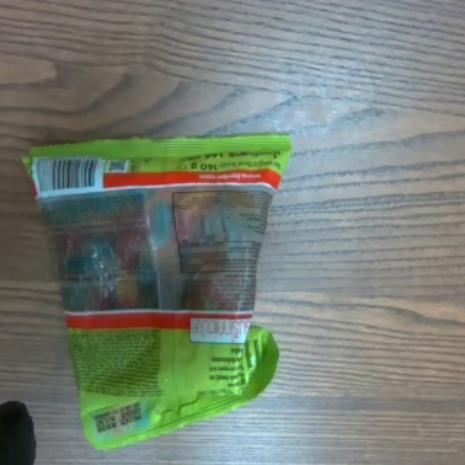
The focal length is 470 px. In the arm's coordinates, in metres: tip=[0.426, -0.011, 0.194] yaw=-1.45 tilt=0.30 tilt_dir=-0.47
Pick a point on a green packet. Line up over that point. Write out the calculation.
Green packet: at (154, 204)
Where the gripper would land: (223, 269)
Error right in the picture ≈ -0.033 m
Error up in the picture ≈ 0.031 m
Picture right, in the arm's axes = (cos(yaw), sin(yaw)) = (cos(-1.45), sin(-1.45)) = (0.121, -0.993)
Picture up, in the arm's axes = (-sin(yaw), cos(yaw)) = (0.993, 0.121)
Move = error right × picture right + error up × picture up = -0.033 × (0.121, -0.993) + 0.031 × (0.993, 0.121) = (0.027, 0.037) m
Target = tip + move = (0.426, -0.011) + (0.027, 0.037) = (0.453, 0.026) m
Length of the move = √(0.027² + 0.037²) = 0.046 m
Already lined up (within 0.02 m)? 0.046 ≥ 0.02, so no
